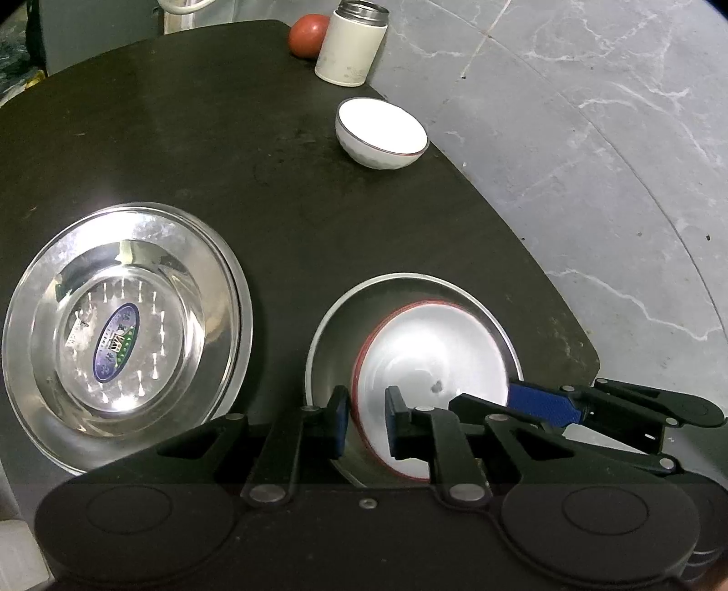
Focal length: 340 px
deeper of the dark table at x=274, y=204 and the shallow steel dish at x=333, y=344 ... The dark table
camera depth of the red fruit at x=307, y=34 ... 31.9cm
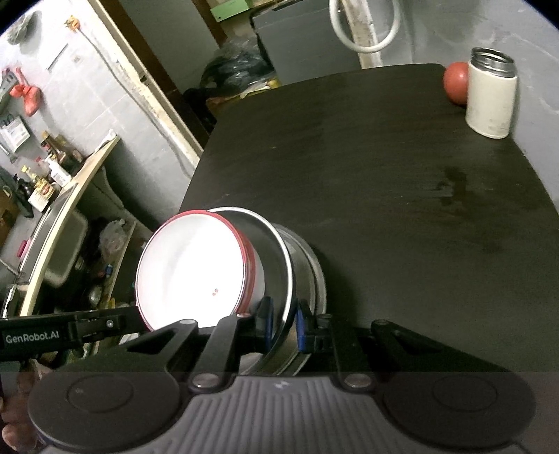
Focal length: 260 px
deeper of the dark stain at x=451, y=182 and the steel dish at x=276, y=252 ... The dark stain
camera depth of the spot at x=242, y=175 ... 36.0cm
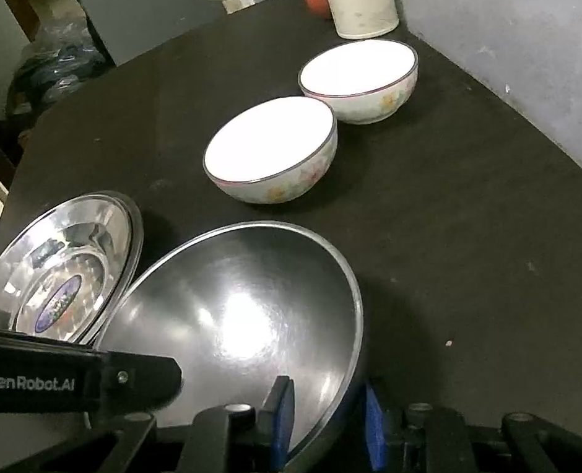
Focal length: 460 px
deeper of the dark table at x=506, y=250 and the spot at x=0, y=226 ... The spot at x=0, y=226
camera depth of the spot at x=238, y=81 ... 45.1cm
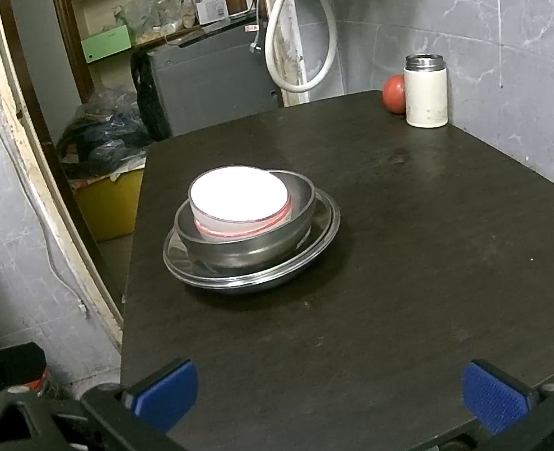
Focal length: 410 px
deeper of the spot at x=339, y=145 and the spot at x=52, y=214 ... The spot at x=52, y=214
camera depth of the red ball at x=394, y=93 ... 63.3cm
